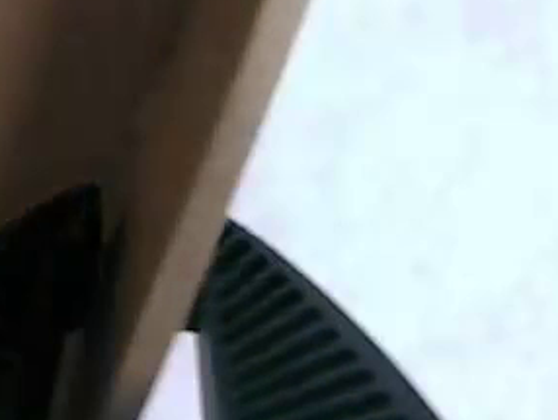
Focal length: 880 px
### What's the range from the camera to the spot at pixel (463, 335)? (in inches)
approx. 6.1 in

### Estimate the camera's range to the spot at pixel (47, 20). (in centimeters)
approx. 12.5 cm

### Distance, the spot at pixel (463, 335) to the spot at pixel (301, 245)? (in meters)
approx. 0.032 m

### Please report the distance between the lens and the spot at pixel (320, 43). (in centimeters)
approx. 13.6 cm

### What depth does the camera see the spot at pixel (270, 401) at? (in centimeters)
approx. 9.7 cm

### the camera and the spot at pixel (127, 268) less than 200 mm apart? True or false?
true

